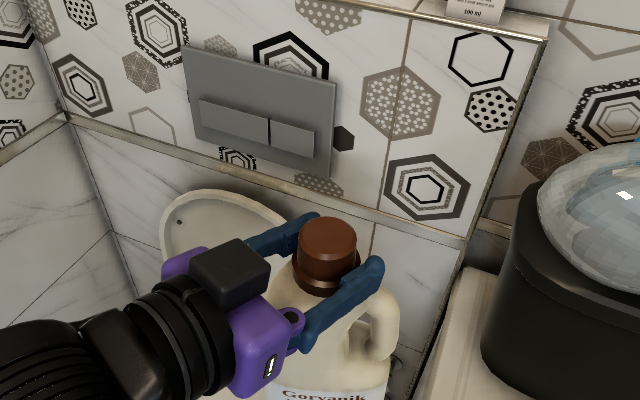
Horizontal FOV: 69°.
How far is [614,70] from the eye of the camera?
505 mm

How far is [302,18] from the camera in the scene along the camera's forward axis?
553 mm

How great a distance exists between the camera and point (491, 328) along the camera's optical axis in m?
0.571

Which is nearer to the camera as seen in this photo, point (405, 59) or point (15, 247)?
point (405, 59)

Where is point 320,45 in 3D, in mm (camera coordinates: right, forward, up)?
(1, 566, 188)

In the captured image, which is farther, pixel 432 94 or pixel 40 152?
pixel 40 152

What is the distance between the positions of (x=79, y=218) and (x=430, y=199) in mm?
742

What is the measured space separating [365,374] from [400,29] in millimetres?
362

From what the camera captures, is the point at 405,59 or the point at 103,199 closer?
the point at 405,59

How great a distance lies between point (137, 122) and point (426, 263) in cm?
53.7

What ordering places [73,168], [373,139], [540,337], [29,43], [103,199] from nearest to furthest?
1. [540,337]
2. [373,139]
3. [29,43]
4. [73,168]
5. [103,199]

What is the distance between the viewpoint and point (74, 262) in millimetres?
1007

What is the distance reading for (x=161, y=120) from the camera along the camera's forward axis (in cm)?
76.9

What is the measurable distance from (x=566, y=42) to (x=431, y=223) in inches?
11.25

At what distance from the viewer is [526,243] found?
0.466 metres

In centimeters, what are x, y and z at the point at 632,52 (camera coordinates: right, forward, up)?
(32.7, 48.7, 15.5)

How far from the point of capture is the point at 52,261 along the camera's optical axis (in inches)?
37.33

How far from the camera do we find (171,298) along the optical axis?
0.246 m

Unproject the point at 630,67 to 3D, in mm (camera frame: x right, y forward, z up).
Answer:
(332, 497, 141)

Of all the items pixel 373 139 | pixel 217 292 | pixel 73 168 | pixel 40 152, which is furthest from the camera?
pixel 73 168

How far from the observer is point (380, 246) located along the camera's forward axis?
0.748 metres

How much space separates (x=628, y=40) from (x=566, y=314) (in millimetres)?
289

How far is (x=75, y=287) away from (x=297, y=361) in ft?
2.710
